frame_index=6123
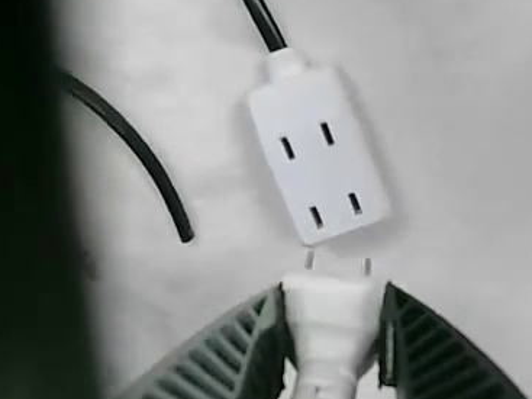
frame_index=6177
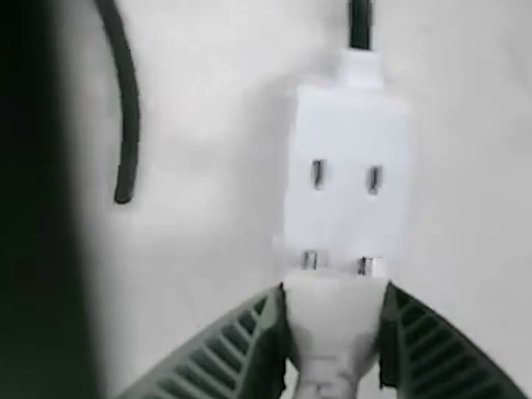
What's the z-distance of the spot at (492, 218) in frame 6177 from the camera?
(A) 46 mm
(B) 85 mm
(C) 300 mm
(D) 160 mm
(D)
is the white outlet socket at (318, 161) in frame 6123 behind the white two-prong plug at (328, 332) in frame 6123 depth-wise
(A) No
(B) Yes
(B)
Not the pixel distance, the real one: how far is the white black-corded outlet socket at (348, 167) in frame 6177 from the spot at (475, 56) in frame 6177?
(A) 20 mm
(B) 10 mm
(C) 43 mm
(C)
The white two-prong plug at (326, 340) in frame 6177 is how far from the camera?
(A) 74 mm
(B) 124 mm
(B)
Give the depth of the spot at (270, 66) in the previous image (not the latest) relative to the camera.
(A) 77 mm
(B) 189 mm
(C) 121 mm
(B)
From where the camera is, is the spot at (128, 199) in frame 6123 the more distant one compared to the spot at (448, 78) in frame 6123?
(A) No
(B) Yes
(B)
